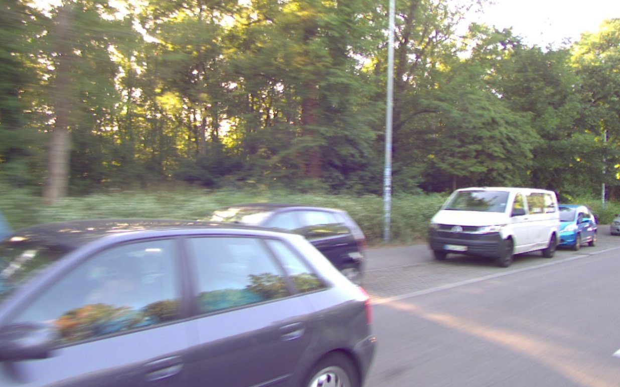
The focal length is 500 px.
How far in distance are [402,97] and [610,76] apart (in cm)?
1275

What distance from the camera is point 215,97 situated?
18.8 m

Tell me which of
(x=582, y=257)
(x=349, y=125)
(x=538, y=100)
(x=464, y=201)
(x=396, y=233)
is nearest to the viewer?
(x=464, y=201)

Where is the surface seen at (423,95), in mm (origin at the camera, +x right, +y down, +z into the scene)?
(5453, -4603, 25523)

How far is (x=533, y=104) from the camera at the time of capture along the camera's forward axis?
88.3 feet

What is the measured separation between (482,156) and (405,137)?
540cm

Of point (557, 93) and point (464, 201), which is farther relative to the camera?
point (557, 93)

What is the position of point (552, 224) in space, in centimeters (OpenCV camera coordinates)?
(677, 84, 1517)

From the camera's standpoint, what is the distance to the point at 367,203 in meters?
16.1

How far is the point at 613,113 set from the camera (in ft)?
97.3

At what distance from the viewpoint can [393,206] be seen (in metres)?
17.5

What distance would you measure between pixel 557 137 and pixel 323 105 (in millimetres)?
16005

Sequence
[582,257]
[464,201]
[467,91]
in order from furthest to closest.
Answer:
[467,91], [582,257], [464,201]

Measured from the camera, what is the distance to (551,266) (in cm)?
1263

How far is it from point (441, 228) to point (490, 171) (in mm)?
13218

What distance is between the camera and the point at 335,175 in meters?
19.4

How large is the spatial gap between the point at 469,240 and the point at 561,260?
10.0 ft

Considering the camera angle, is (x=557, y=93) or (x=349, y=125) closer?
(x=349, y=125)

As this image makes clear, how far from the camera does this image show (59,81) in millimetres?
9498

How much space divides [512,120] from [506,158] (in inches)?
75.1

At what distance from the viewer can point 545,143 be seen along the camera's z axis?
89.7ft

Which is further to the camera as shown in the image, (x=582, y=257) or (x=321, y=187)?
(x=321, y=187)

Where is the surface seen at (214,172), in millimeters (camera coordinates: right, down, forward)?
(-3598, -775, 18488)
